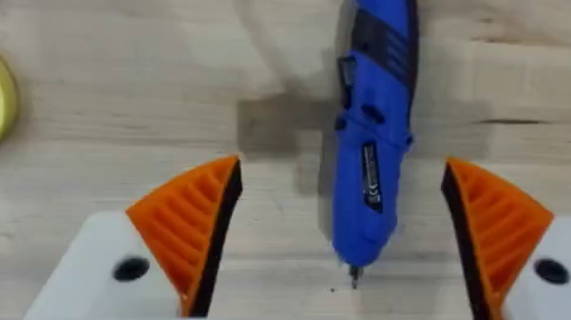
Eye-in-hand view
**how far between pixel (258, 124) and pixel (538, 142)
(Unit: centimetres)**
21.6 cm.

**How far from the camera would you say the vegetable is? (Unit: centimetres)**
No vegetable in view.

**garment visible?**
No.

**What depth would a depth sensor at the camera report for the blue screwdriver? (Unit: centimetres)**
28.6 cm.

